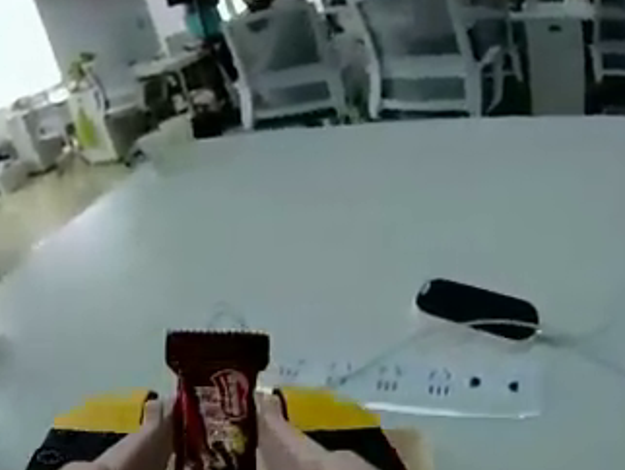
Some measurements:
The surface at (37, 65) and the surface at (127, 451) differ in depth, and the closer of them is the surface at (127, 451).
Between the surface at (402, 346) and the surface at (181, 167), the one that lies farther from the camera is the surface at (181, 167).
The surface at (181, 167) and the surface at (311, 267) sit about 47.7cm from each other.
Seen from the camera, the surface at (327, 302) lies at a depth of 41.0cm.
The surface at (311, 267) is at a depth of 46.3cm.
